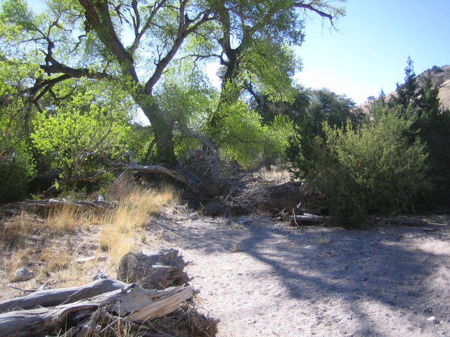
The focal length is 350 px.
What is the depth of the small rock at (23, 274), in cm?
446.5
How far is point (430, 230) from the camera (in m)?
7.094
